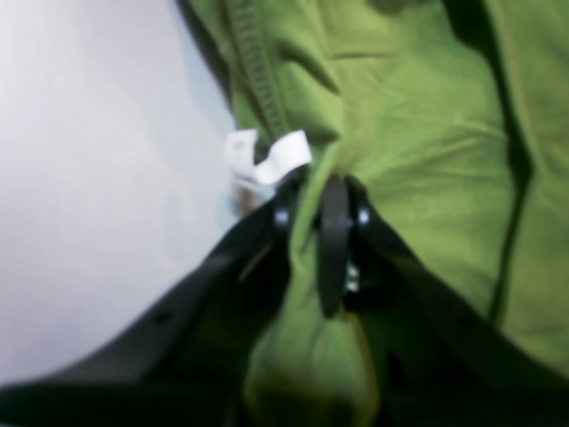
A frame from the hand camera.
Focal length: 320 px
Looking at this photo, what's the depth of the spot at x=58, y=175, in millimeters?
99 mm.
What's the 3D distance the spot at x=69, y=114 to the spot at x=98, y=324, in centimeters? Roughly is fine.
Straight line: 6 cm.
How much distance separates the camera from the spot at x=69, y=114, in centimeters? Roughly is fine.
The spot at x=69, y=114 sits about 10 cm away.
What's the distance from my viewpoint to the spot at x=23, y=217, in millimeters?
Roughly 95 mm from the viewpoint.
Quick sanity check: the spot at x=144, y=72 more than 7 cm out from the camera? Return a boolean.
True
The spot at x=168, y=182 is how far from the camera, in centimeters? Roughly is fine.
About 11 cm from the camera.
